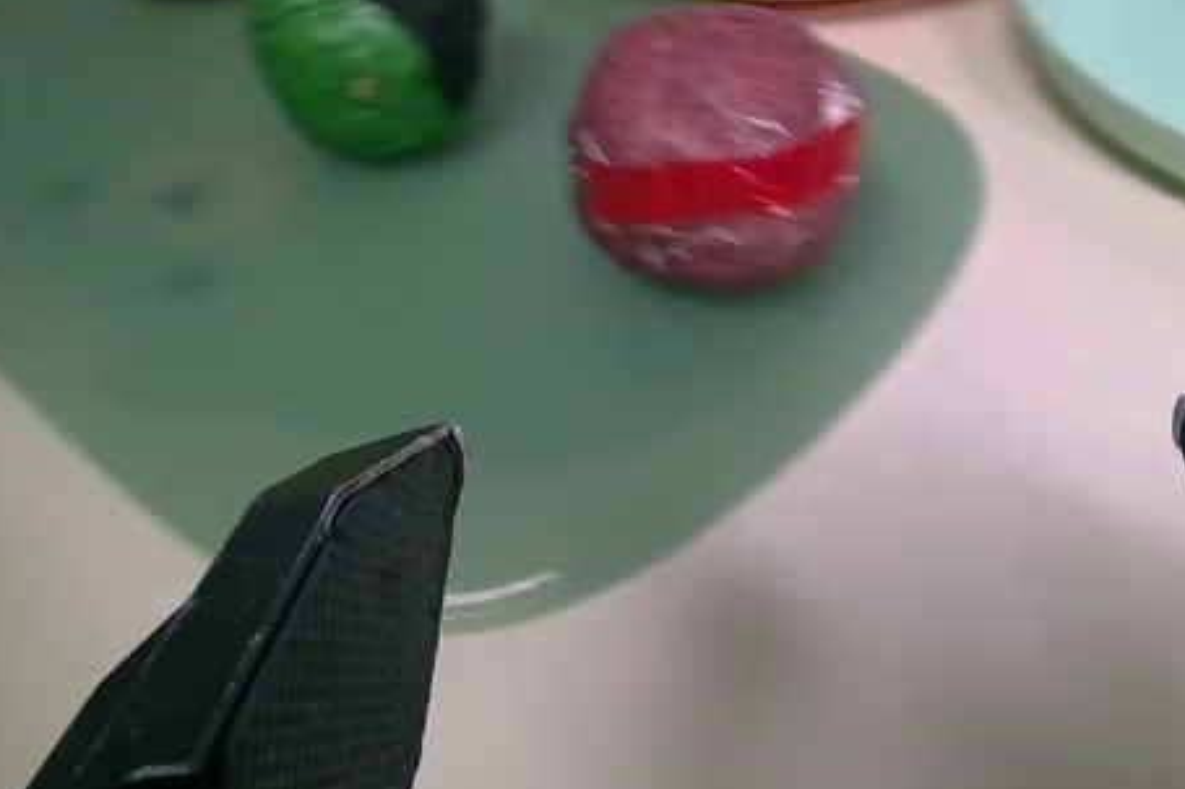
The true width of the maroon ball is 5.7 cm.
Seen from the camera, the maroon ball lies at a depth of 19.1 cm.
